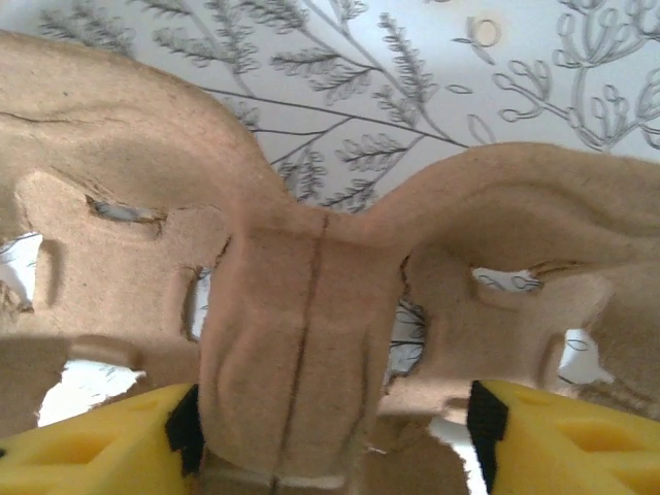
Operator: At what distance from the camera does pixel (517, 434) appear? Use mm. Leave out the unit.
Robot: 71
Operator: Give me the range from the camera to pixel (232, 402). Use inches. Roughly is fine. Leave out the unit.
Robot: 3
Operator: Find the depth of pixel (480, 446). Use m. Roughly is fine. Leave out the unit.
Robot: 0.09
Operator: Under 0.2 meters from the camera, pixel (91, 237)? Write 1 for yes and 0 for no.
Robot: 1
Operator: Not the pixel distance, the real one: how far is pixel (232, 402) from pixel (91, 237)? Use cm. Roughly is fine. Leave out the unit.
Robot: 6
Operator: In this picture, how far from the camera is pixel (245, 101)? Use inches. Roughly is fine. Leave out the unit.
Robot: 4
